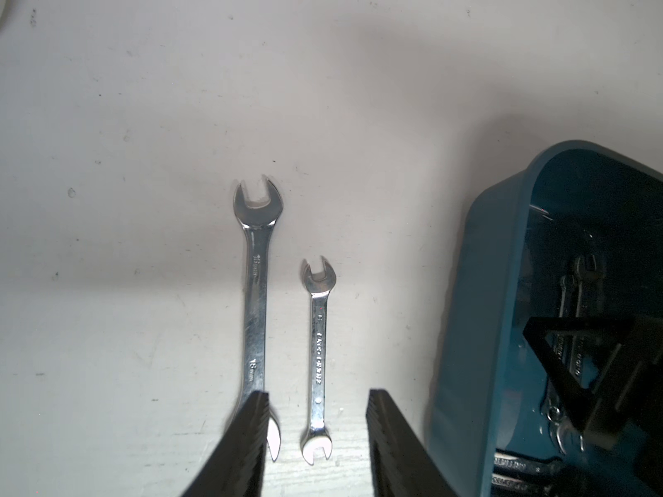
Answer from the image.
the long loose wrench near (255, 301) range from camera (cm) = 18.5
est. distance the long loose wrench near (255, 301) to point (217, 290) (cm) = 2.5
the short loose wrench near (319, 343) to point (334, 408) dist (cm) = 4.2
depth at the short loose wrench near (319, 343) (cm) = 19.3
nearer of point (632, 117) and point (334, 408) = point (334, 408)
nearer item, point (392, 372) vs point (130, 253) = point (130, 253)
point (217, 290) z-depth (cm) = 18.0
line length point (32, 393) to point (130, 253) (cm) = 8.8
